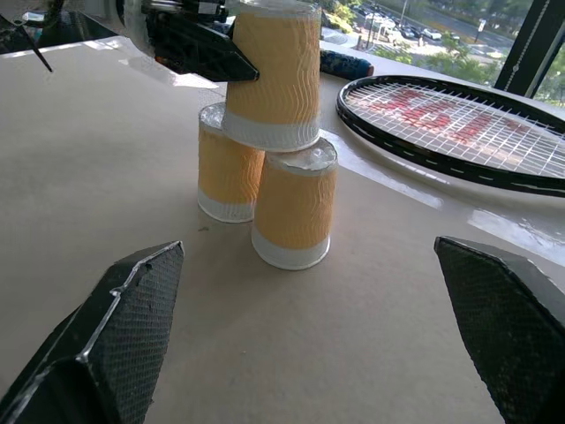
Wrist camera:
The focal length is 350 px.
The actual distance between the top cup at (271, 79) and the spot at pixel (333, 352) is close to 17.6 centimeters.
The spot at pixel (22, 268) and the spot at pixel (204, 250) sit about 13.4 centimeters from each other.
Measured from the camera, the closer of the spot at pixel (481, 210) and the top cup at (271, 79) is the top cup at (271, 79).
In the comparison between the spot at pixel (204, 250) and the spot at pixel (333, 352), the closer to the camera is the spot at pixel (333, 352).
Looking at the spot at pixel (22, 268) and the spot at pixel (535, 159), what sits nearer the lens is the spot at pixel (22, 268).
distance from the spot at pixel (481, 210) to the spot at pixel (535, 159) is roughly 12.1 centimeters
